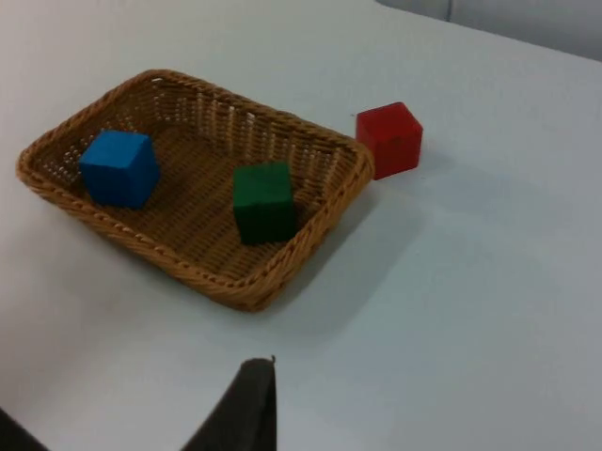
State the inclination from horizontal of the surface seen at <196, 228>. 2 deg
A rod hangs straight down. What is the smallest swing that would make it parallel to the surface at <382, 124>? 88 deg
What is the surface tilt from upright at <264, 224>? 1 deg
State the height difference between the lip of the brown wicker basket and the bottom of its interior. 54 mm
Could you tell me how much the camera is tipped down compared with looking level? 47 deg
